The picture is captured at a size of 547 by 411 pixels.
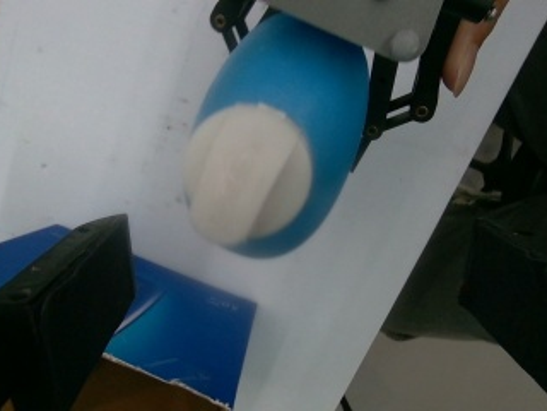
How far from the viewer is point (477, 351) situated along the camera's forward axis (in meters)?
1.201

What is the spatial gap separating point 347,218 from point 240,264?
0.127 m

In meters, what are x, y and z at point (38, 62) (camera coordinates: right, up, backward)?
(-0.246, 0.150, -0.376)

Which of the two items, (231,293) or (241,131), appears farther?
(231,293)

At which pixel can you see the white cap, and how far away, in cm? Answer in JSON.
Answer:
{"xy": [250, 182], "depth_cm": 9.6}

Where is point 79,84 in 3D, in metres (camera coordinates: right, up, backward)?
(-0.203, 0.126, -0.379)

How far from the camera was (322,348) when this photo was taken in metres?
0.425

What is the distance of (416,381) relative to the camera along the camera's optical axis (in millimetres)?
1231

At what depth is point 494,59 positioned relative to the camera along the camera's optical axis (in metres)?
0.356

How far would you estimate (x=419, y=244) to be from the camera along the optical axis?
0.395 m

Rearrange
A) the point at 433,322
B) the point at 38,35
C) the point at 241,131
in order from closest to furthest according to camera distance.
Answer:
the point at 241,131
the point at 38,35
the point at 433,322

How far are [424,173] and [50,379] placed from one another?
1.232 feet

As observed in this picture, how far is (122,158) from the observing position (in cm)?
39.1

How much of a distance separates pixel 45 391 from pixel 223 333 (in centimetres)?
28.5

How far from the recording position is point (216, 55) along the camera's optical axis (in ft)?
1.201

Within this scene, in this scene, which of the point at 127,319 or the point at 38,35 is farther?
the point at 38,35

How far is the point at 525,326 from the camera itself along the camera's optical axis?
7.8 cm

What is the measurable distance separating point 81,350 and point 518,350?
9.1 centimetres
